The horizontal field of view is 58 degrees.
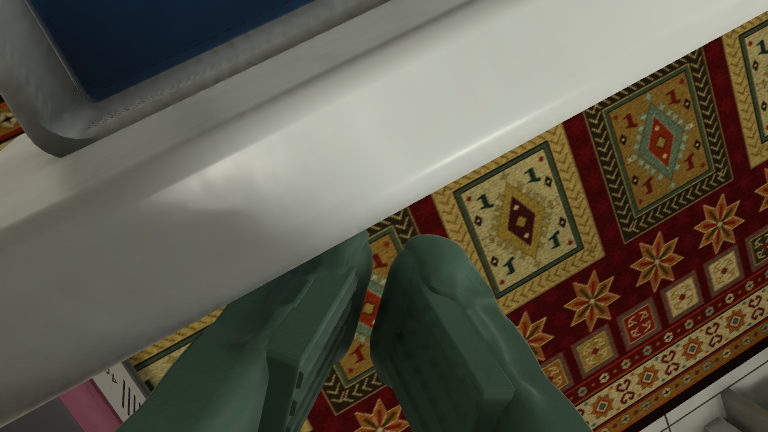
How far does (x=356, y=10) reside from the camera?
0.130 m

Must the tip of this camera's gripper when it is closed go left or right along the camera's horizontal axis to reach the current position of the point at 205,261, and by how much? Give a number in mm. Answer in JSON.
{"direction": "left", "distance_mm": 20}

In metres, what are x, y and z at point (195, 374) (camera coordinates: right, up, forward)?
(-0.024, -0.020, 0.088)

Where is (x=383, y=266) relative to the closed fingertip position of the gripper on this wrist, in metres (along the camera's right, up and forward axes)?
(0.002, -0.062, 0.901)

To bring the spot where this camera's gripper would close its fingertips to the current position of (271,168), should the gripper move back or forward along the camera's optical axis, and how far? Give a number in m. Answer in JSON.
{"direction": "back", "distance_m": 0.048}

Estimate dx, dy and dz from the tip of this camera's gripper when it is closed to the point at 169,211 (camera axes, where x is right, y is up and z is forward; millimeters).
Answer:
(-23, 15, -51)

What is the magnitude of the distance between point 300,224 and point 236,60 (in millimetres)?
51

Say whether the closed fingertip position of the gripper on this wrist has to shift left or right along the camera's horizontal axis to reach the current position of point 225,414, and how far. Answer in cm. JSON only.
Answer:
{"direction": "left", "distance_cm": 1.7}

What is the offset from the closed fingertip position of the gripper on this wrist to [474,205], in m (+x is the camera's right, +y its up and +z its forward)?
(0.142, 0.030, 0.925)

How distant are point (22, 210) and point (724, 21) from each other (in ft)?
0.337

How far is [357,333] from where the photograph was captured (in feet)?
3.442

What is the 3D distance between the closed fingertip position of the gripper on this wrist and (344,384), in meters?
0.962

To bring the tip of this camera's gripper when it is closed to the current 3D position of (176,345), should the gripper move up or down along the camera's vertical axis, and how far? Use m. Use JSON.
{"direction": "down", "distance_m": 0.166}

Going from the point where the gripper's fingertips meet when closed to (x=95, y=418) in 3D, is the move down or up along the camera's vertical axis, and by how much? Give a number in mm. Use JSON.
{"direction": "down", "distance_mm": 193}

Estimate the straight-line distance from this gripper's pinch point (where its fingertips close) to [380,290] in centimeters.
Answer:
91.4

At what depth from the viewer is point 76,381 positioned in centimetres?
8.8

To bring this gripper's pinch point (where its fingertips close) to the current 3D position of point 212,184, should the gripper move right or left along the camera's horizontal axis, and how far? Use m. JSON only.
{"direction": "left", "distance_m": 0.018}

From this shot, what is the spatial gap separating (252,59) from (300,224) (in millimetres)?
49

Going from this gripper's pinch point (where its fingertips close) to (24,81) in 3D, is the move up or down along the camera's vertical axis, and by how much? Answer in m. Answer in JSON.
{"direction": "up", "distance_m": 0.037}

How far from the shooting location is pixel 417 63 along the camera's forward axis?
8.9 centimetres
